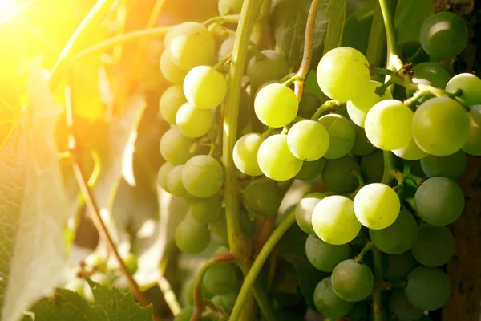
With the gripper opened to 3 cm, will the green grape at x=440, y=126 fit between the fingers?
yep

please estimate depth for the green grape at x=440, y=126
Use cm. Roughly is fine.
21

